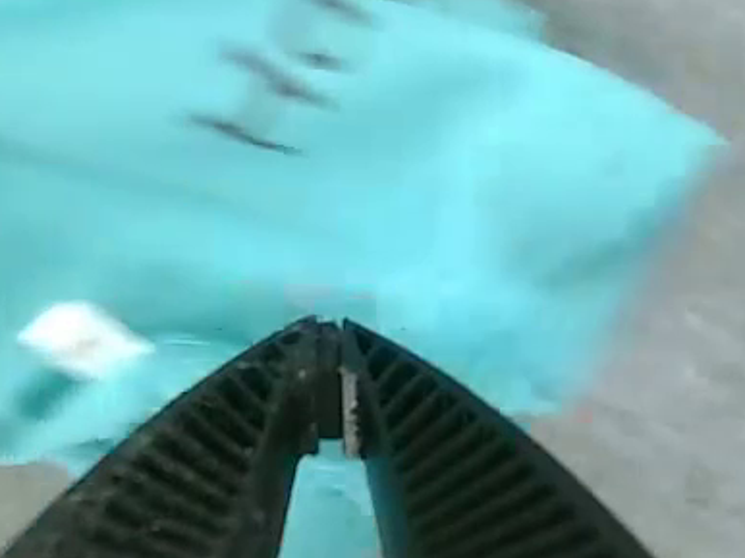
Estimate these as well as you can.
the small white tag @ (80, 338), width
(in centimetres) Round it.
roughly 2 centimetres
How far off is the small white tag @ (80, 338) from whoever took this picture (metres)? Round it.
roughly 0.20 metres
